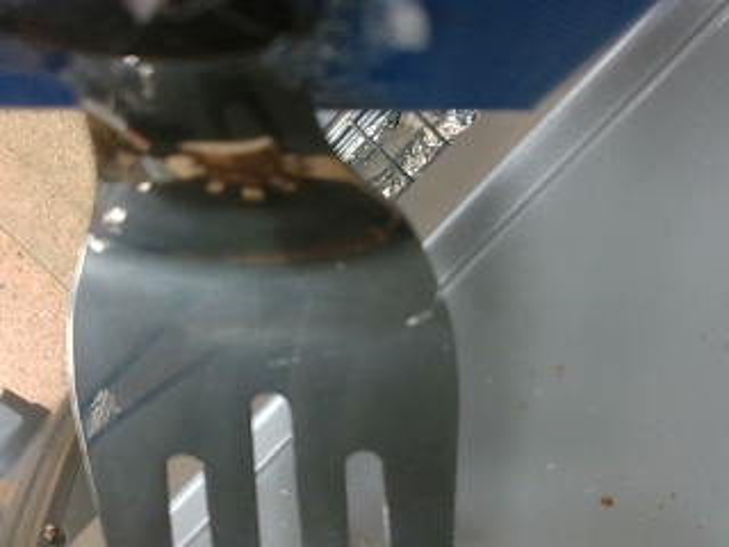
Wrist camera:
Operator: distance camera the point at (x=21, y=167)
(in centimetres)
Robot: It's 38.0 centimetres away.
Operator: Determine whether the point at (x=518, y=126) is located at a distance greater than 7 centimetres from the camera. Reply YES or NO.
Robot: YES
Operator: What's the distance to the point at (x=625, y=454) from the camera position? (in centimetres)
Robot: I'd estimate 15.1 centimetres.
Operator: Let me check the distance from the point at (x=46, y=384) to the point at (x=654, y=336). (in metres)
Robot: That's roughly 0.371 metres.
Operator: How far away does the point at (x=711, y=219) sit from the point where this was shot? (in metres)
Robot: Roughly 0.139 metres from the viewpoint.
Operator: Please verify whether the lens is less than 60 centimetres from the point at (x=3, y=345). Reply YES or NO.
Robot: YES
